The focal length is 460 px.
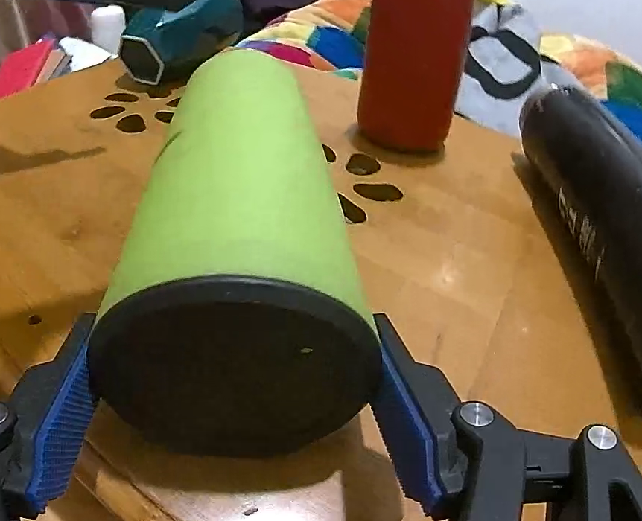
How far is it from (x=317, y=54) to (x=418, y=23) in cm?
51.9

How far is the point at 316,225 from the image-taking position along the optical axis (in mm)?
110

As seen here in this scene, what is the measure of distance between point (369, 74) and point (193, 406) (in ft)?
0.73

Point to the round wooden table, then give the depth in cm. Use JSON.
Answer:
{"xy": [61, 207], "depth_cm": 19.0}

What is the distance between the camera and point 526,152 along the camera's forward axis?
0.902 ft

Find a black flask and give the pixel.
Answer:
[634, 237]

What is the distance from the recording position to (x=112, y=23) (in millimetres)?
889

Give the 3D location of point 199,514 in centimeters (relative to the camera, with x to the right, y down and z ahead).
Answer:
(-2.8, 6.8, 10.5)

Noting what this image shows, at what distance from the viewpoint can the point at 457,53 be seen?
0.24m

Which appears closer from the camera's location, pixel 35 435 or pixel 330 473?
pixel 35 435

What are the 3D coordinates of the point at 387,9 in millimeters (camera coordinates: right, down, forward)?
(42, -135, 225)

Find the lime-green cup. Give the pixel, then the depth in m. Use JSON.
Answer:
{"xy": [240, 192], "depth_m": 0.109}

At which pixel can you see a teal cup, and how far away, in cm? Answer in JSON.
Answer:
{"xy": [180, 28], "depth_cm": 29.2}

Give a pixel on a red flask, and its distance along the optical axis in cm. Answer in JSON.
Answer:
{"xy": [418, 43], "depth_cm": 22.8}

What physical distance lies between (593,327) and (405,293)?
0.308 ft

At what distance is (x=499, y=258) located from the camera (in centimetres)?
20.9

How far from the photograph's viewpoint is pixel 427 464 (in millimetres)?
75

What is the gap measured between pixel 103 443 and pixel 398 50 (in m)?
0.23

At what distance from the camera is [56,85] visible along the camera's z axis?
0.31 m

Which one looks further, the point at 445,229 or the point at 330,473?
the point at 445,229

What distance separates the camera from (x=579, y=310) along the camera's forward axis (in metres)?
0.19

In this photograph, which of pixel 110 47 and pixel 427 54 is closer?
pixel 427 54
